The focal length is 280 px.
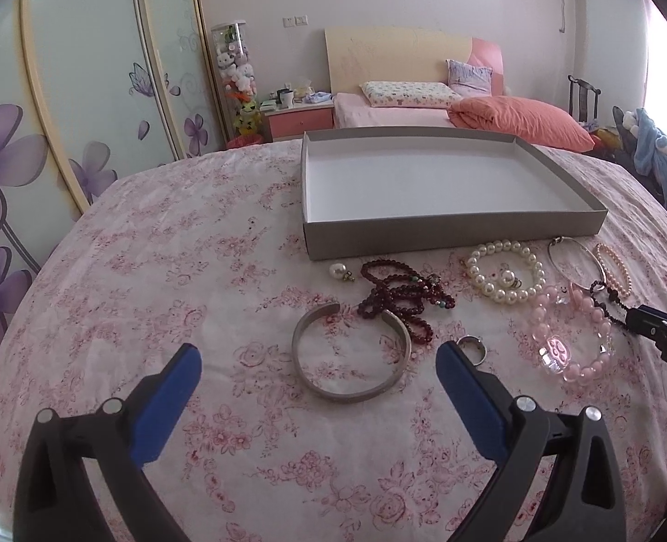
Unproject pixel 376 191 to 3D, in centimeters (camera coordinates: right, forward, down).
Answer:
(4.4, 27.6, -8.0)

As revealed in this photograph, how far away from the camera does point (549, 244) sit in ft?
0.680

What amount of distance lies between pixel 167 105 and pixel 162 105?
0.094ft

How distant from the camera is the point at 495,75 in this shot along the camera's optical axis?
5.369 feet

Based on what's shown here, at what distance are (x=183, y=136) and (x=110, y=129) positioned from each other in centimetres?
61.6

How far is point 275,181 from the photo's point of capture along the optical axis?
0.311 metres

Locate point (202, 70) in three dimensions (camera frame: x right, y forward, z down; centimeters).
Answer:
(-91.5, 148.3, -143.2)

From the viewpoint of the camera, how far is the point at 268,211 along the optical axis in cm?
26.6

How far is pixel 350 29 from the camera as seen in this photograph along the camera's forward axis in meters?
1.476

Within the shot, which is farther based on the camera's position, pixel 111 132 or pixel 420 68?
pixel 420 68

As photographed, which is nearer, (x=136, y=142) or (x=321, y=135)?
(x=321, y=135)

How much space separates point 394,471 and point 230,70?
7.093 feet

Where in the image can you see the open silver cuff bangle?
(349, 354)

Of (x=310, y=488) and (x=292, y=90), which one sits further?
(x=292, y=90)

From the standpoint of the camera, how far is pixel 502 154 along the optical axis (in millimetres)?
342

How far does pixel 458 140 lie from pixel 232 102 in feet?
6.483

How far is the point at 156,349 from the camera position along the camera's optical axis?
16.2cm

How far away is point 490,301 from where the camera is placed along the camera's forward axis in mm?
175
